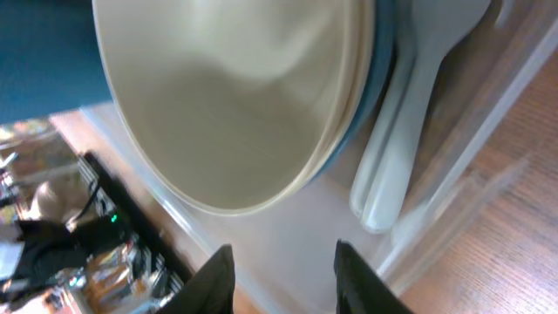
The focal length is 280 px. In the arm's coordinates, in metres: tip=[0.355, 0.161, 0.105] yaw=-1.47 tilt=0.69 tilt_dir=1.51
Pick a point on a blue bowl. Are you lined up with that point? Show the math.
Blue bowl: pixel (380, 51)
Where the gripper would land if it went straight down: (389, 167)
Error right in the picture ~ 0.007 m, after correcting for the viewing angle (in raw pixels, the point is left of the landing spot)
Error up in the picture ~ 0.068 m
Picture right, in the arm's axes = (cos(yaw), sin(yaw)) = (cos(-1.47), sin(-1.47)) = (0.101, -0.995)
Picture up, in the arm's axes = (-sin(yaw), cos(yaw)) = (0.995, 0.101)
Move = error right * picture right + error up * picture up = 0.007 * (0.101, -0.995) + 0.068 * (0.995, 0.101) = (0.068, 0.000) m
Goal = tip + move = (0.355, 0.161) + (0.068, 0.000) = (0.423, 0.161) m
Distance to move = sqrt(0.068**2 + 0.000**2) = 0.068 m
Lined up (within 0.02 m)? 0.068 >= 0.02, so no
